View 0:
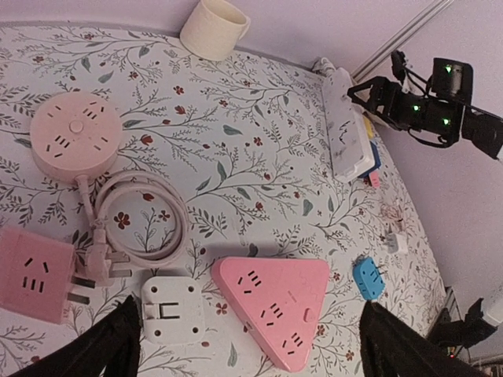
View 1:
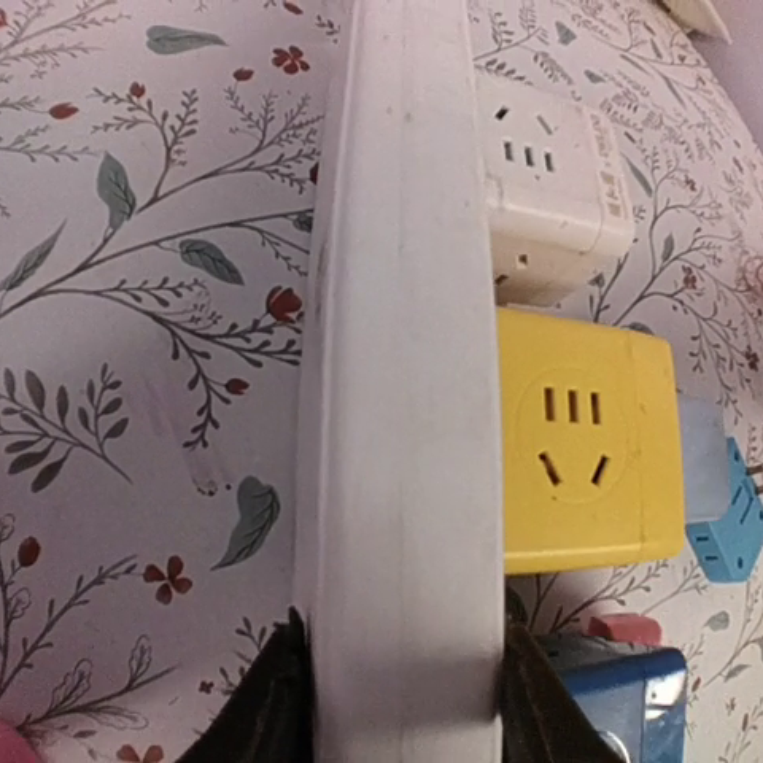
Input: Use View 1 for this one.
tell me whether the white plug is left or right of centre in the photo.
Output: right
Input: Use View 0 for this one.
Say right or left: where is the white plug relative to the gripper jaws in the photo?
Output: left
